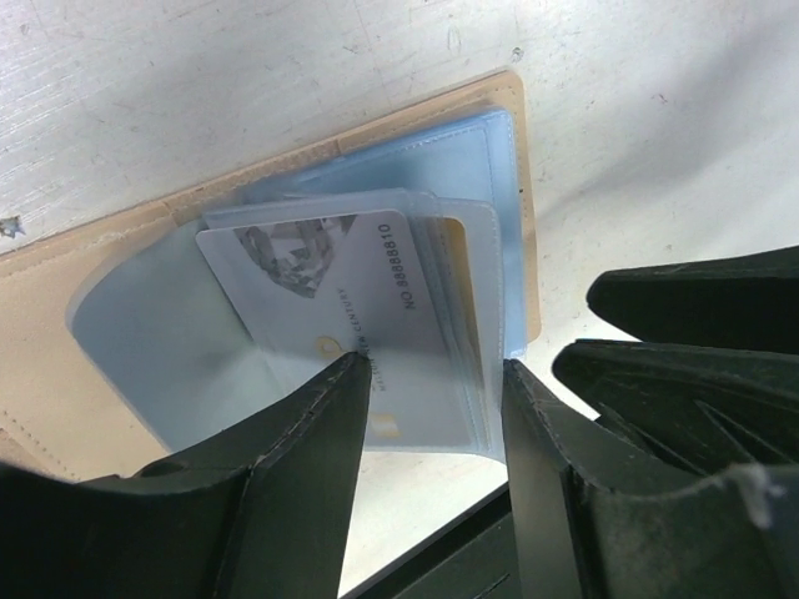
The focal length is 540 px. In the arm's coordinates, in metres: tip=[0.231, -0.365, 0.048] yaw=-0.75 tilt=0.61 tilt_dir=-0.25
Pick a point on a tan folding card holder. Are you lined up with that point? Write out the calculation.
Tan folding card holder: pixel (3, 348)
Where the gripper would land, going straight down: (431, 367)
Error right in the picture ~ -0.094 m
Error up in the picture ~ 0.017 m
Picture right, in the arm's axes = (cos(yaw), sin(yaw)) = (cos(-0.75), sin(-0.75)) = (0.732, -0.682)
Picture up, in the arm's axes = (-sin(yaw), cos(yaw)) = (0.682, 0.732)
Move = error right * picture right + error up * picture up = -0.094 * (0.732, -0.682) + 0.017 * (0.682, 0.732) = (-0.057, 0.077) m
Target = tip + move = (0.231, -0.365) + (-0.057, 0.077) = (0.174, -0.288) m
Length of the move = sqrt((-0.057)**2 + 0.077**2) = 0.096 m
Lined up (within 0.02 m)? 0.096 >= 0.02, so no
